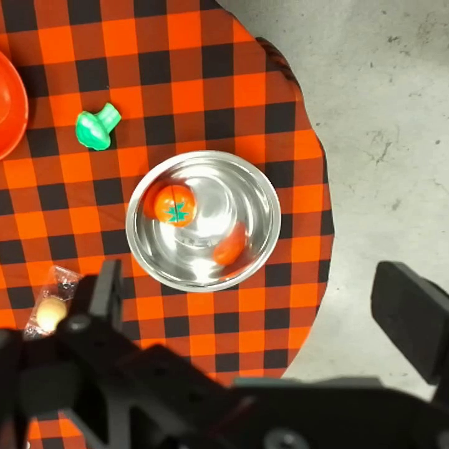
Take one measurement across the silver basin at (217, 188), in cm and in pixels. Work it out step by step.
Physical size ≈ 20.0 cm
Edges: (125, 221), (280, 221)
Apparent size = 280 - 125 = 155 px
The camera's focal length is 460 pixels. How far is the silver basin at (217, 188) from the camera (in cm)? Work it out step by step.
Distance from the camera = focal length * physical size / apparent size = 460 * 20.0 / 155 = 59.4 cm
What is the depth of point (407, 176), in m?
1.43
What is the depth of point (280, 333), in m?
0.75
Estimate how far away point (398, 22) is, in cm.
124.0
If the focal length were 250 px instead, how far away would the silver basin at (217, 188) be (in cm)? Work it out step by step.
Distance from the camera = focal length * physical size / apparent size = 250 * 20.0 / 155 = 32.3 cm
